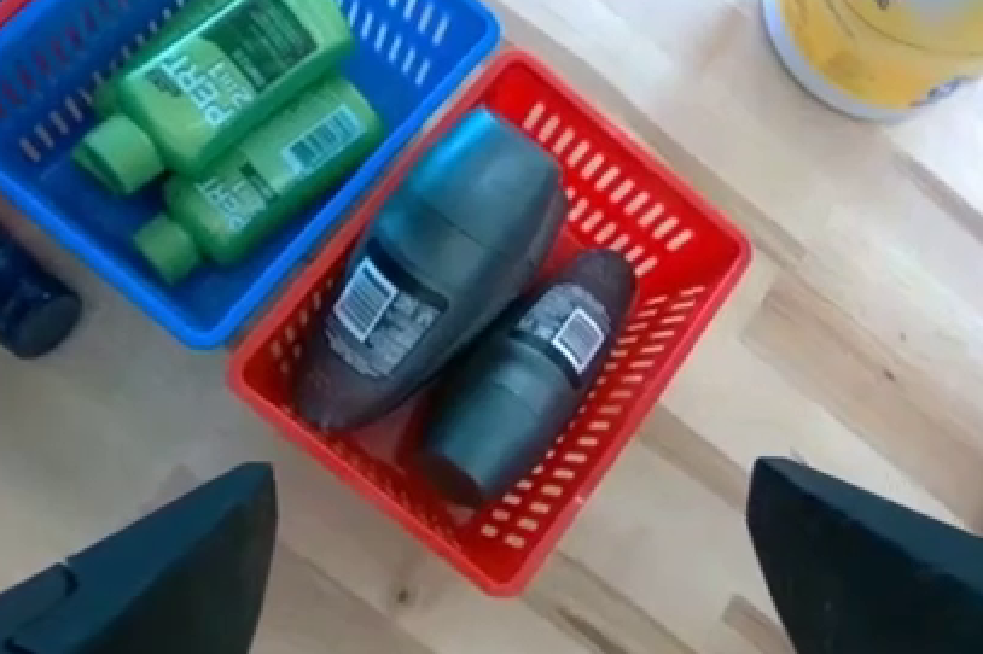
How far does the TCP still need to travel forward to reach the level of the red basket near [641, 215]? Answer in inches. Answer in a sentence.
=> Looking down the gripper's axis, the fingertips are behind the red basket near [641, 215] by 8 in.
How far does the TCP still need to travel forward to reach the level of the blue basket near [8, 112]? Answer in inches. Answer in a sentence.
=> Looking down the gripper's axis, the fingertips are behind the blue basket near [8, 112] by 7 in.
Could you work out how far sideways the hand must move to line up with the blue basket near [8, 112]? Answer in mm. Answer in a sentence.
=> Measured left/right from the fingertips, the blue basket near [8, 112] sits 158 mm to the left.
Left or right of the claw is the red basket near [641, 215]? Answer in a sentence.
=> The red basket near [641, 215] lies to the gripper's right.
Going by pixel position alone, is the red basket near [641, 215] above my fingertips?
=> Yes.
